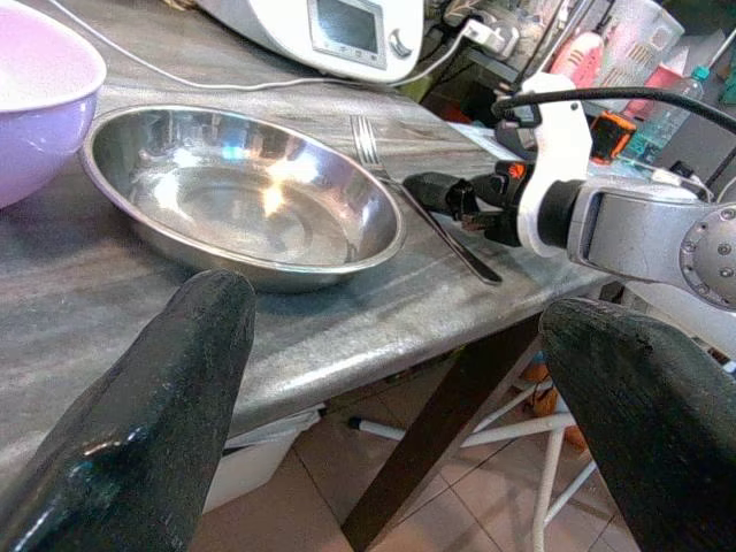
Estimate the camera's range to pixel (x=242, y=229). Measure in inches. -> 10.1in
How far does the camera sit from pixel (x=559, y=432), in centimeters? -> 80.9cm
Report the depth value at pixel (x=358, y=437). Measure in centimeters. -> 106.1cm
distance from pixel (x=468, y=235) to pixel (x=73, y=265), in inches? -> 10.2in
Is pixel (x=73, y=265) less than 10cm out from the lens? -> no
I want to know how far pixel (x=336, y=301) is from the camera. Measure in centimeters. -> 24.0cm
